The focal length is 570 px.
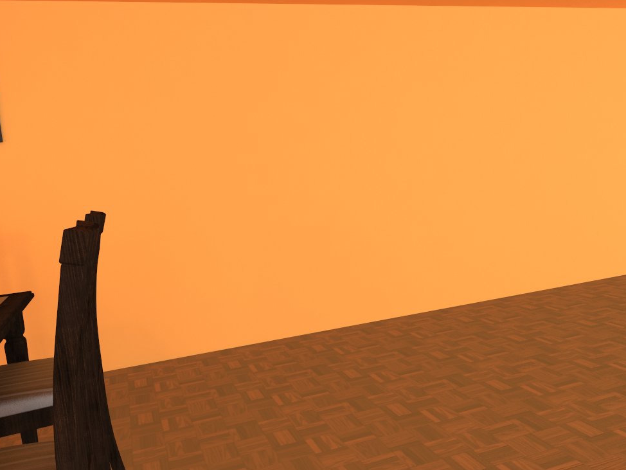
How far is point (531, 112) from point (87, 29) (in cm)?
249

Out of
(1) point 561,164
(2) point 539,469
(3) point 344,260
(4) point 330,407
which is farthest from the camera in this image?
(1) point 561,164

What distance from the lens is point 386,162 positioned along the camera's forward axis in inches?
124

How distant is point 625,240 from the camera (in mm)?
3743

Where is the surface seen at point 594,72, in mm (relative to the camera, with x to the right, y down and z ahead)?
(1766, -1021, 3562)

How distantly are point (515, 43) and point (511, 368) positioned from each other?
6.62 ft

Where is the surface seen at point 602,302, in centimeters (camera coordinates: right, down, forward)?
(160, 37, 314)

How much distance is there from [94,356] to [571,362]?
1.83m

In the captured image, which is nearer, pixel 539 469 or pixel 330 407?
pixel 539 469

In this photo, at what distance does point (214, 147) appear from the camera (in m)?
2.83

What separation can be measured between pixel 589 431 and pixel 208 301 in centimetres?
181

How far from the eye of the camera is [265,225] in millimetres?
2942

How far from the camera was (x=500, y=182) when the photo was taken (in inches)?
134

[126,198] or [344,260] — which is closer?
[126,198]

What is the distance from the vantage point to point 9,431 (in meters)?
1.28

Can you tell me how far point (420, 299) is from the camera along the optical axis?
327cm

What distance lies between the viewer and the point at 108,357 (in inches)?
108

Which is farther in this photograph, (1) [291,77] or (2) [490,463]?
(1) [291,77]

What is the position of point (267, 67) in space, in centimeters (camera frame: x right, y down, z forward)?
(-23, -85, 289)

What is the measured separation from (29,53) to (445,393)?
227cm

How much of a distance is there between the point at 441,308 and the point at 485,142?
1.01m

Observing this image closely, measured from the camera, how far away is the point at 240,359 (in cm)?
273

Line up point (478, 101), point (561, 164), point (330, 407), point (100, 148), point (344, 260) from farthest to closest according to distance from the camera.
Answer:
1. point (561, 164)
2. point (478, 101)
3. point (344, 260)
4. point (100, 148)
5. point (330, 407)
